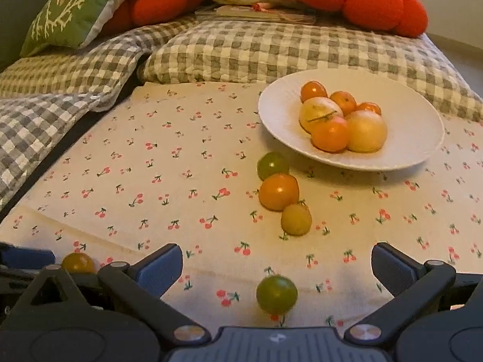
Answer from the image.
How far are the green tomato at [277, 294] and the green embroidered pillow at [82, 1] from each other?
I'd say 23.3 inches.

What would you say the width of the green tomato is?
1.1 inches wide.

